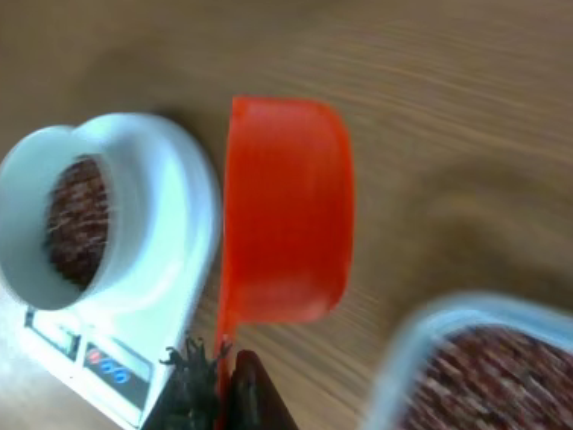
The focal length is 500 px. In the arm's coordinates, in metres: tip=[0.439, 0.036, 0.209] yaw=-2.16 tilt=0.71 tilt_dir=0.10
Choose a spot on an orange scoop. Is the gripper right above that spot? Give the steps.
Orange scoop: at (288, 234)
Where the gripper would land: (410, 287)
Error right in the image ≈ 0.010 m, after correcting for the viewing angle (in raw pixels, the point is left of the landing spot)
Error up in the image ≈ 0.027 m
Image right, in the arm's axes = (cos(yaw), sin(yaw)) = (cos(-2.16), sin(-2.16)) = (-0.556, -0.831)
Image up, in the arm's axes = (-sin(yaw), cos(yaw)) = (0.831, -0.556)
Move = error right × image right + error up × image up = 0.010 × (-0.556, -0.831) + 0.027 × (0.831, -0.556) = (0.017, -0.023) m
Goal = tip + move = (0.439, 0.036) + (0.017, -0.023) = (0.456, 0.013) m
Distance to move = √(0.017² + (-0.023)²) = 0.029 m
Lined up (within 0.02 m)? 0.029 ≥ 0.02, so no
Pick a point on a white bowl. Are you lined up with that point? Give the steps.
White bowl: at (35, 164)
Where the gripper would land: (410, 287)
Error right in the image ≈ -0.244 m
Error up in the image ≈ 0.080 m
Image right, in the arm's axes = (cos(yaw), sin(yaw)) = (cos(-2.16), sin(-2.16)) = (-0.556, -0.831)
Image up, in the arm's axes = (-sin(yaw), cos(yaw)) = (0.831, -0.556)
Move = error right × image right + error up × image up = -0.244 × (-0.556, -0.831) + 0.080 × (0.831, -0.556) = (0.202, 0.158) m
Goal = tip + move = (0.439, 0.036) + (0.202, 0.158) = (0.641, 0.194) m
Distance to move = √(0.202² + 0.158²) = 0.256 m
Lined up (within 0.02 m)? 0.256 ≥ 0.02, so no
